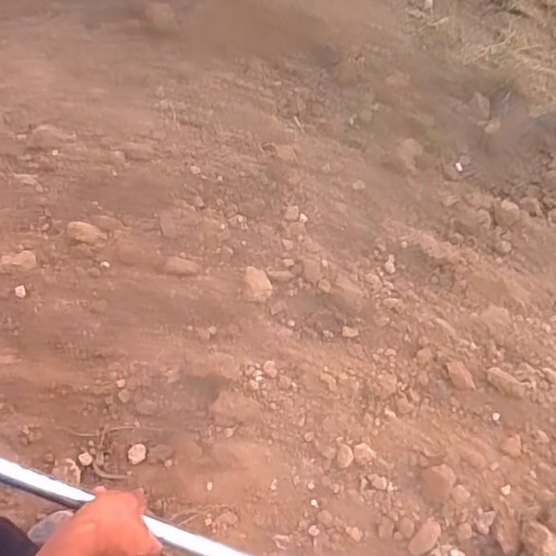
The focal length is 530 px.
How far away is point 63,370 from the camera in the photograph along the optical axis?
140.6 cm

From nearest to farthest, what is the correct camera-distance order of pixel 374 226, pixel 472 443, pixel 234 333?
pixel 472 443
pixel 234 333
pixel 374 226

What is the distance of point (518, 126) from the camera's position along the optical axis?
166.5cm

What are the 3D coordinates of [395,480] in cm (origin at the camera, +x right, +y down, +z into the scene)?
(28.0, 48.2, 126.7)

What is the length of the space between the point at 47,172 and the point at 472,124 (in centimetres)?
137.4

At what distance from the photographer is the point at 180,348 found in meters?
1.469

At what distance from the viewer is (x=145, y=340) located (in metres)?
1.480

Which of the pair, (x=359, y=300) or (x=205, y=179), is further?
(x=205, y=179)

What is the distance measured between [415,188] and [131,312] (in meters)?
0.936

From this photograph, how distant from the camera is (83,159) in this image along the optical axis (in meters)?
1.727

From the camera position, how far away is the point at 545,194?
1.702m

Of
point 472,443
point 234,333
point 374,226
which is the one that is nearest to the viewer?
point 472,443

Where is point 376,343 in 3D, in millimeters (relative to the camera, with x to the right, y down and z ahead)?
(267, 178, 1449)

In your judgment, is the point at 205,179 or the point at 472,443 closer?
the point at 472,443

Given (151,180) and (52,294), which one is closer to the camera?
(52,294)

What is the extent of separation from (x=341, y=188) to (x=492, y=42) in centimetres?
69.4

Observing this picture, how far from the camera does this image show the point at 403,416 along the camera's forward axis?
52.40 inches

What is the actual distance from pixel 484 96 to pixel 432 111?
0.547 feet

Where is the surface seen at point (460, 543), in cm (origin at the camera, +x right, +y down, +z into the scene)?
(42.2, 61.5, 123.5)

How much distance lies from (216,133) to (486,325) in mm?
1012

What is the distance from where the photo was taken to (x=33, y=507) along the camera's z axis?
1238 mm

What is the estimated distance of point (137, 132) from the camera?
1.739m

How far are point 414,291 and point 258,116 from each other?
775 mm
